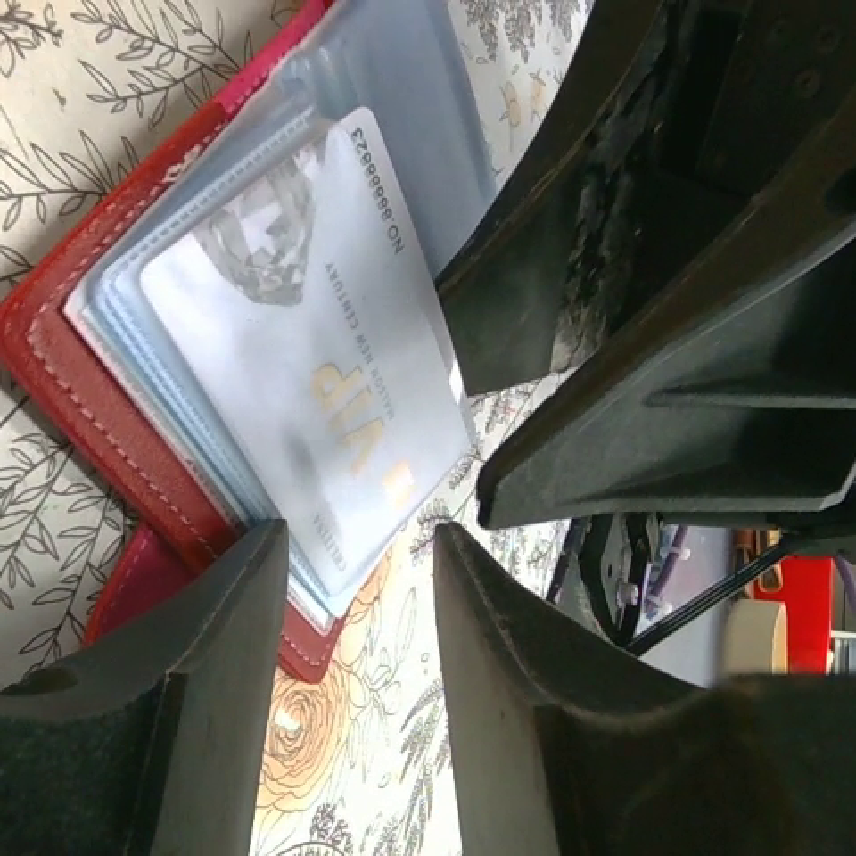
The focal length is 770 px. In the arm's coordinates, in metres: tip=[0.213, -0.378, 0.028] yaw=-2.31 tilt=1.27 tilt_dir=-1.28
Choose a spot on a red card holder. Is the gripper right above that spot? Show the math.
Red card holder: at (70, 384)
Spot straight below the gripper: (321, 531)
Error right in the picture ≈ -0.057 m
Error up in the picture ≈ 0.022 m
Picture right, in the arm's axes = (cos(yaw), sin(yaw)) = (cos(-2.31), sin(-2.31)) = (-0.674, -0.739)
Picture up, in the arm's axes = (-sin(yaw), cos(yaw)) = (0.739, -0.674)
Move = error right × picture right + error up × picture up = -0.057 × (-0.674, -0.739) + 0.022 × (0.739, -0.674) = (0.055, 0.027) m
New position = tip + move = (0.213, -0.378) + (0.055, 0.027) = (0.268, -0.351) m
Distance to move = √(0.055² + 0.027²) = 0.061 m
Lined up (within 0.02 m)? 0.061 ≥ 0.02, so no
